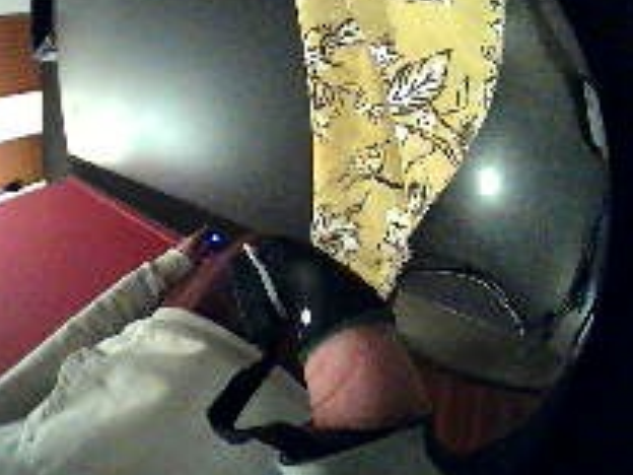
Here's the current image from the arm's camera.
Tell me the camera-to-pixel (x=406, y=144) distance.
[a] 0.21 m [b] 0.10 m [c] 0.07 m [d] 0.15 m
a
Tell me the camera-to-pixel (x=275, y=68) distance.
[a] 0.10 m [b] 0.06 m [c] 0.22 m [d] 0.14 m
c
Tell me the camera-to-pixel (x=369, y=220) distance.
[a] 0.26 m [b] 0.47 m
a
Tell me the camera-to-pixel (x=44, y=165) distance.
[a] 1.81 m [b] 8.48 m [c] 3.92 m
a
